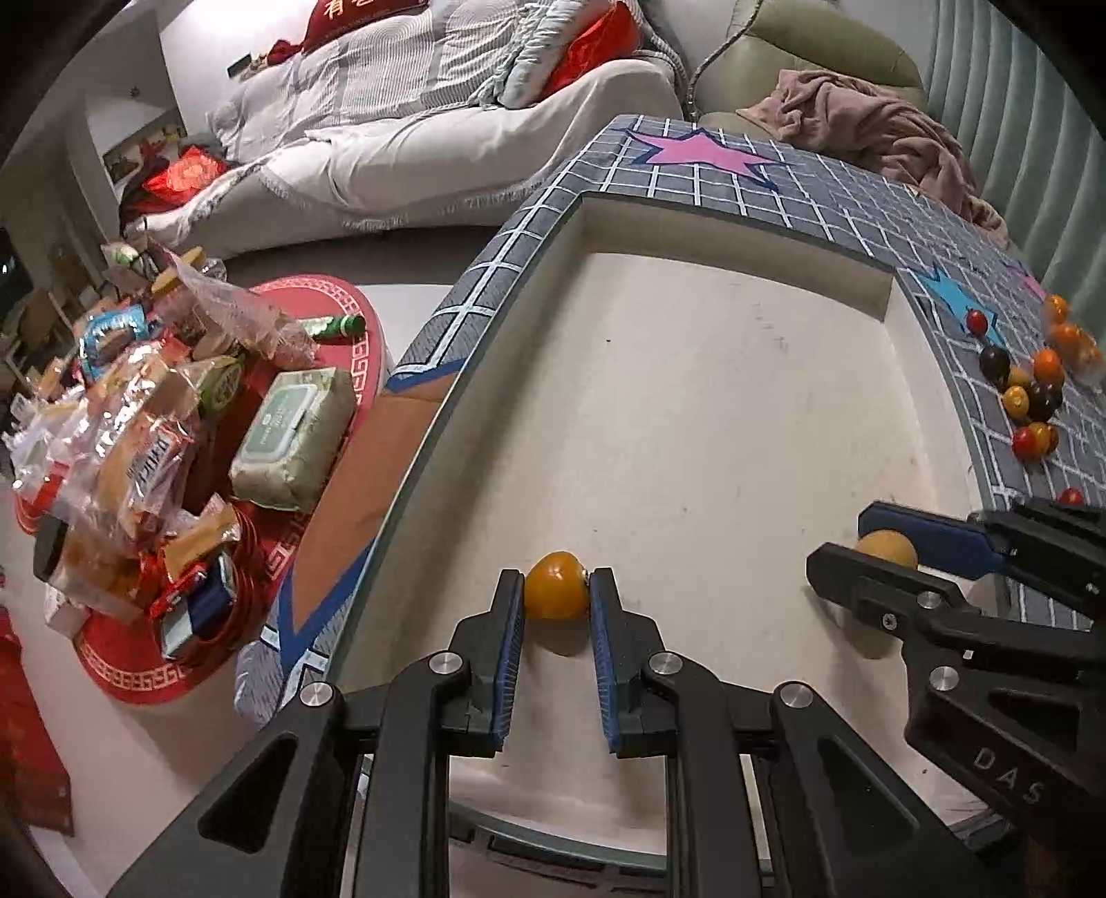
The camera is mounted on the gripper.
In reality, the small orange tomato at pixel 554,590 is 1.8 cm wide.
The small orange tomato at pixel 554,590 appears at a camera distance of 11.4 cm.
